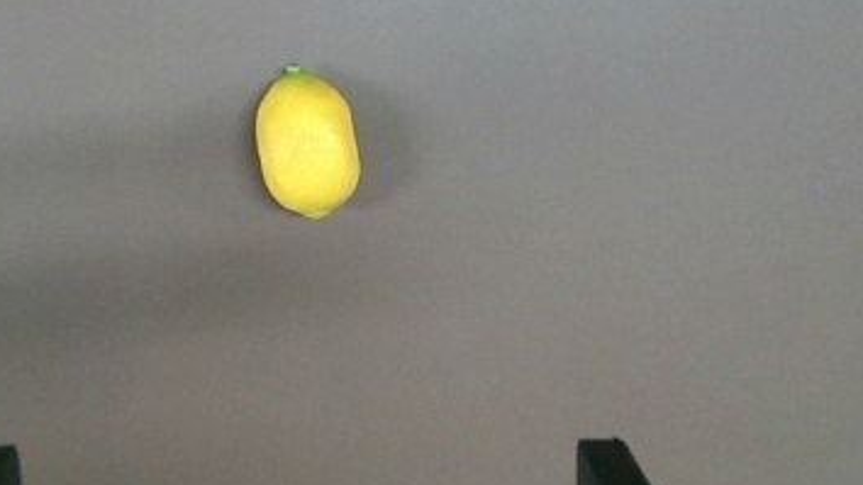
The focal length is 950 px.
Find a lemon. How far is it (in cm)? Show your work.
Pixel: (305, 142)
Opposite edges: (292, 66), (320, 214)
Size in the image = √((320 - 292)² + (214 - 66)²) = 151 px
Real size ≈ 9.2 cm
Depth = focal length · real size / size in the image = 950 · 9.2 / 151 = 57.9 cm
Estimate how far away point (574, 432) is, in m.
0.630
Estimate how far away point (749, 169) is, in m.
0.607
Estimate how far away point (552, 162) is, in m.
0.607
